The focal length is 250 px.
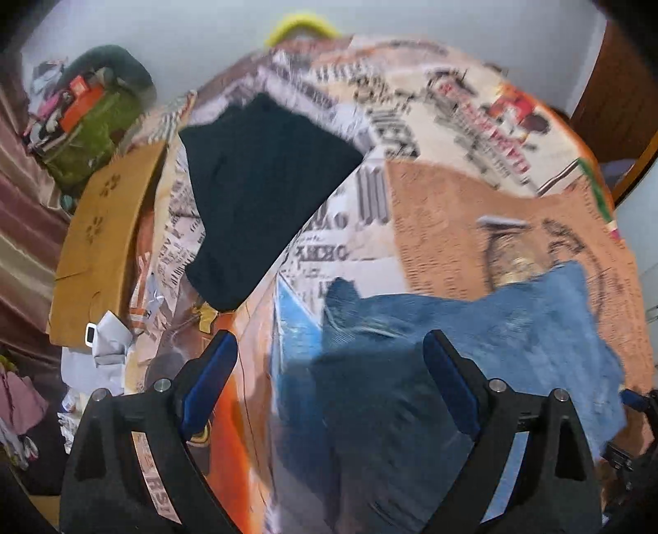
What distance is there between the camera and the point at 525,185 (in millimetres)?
303

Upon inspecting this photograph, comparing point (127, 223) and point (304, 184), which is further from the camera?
point (127, 223)

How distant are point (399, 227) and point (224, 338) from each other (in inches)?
7.25

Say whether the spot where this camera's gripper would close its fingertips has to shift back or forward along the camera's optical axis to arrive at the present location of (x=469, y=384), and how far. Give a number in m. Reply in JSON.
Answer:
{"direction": "back", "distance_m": 0.061}

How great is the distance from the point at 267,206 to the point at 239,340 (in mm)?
156

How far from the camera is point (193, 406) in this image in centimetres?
6.4

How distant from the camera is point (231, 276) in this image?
0.908 ft

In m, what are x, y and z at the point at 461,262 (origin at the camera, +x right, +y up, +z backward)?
(0.122, 0.003, -0.214)

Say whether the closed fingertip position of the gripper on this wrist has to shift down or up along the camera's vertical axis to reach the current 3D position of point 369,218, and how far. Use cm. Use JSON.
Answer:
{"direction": "up", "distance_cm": 7.7}

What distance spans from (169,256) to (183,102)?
64.8 centimetres

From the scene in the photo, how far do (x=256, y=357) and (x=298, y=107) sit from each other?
1.512ft

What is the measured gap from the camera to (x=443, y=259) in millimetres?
215

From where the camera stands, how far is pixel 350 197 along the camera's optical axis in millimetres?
227

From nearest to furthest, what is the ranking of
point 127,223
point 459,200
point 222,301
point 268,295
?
point 268,295 < point 459,200 < point 222,301 < point 127,223

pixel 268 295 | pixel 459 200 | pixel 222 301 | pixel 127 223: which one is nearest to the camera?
pixel 268 295

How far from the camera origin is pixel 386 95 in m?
0.39

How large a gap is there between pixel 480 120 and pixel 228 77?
558 millimetres

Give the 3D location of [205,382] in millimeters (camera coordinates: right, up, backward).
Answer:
(-44, -42, -74)

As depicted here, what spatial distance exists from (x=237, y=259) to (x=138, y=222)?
31.6 centimetres

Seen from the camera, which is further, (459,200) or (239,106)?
(239,106)

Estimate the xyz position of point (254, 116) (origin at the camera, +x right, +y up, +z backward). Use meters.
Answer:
(-0.130, 0.252, -0.361)

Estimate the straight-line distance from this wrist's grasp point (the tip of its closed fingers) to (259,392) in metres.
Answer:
0.09

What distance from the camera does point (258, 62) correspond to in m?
0.43

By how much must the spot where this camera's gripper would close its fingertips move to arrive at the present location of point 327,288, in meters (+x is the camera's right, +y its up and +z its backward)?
(-0.003, 0.016, -0.073)

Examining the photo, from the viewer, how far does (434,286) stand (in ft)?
0.65

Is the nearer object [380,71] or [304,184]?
[304,184]

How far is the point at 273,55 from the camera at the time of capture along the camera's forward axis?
43.0 cm
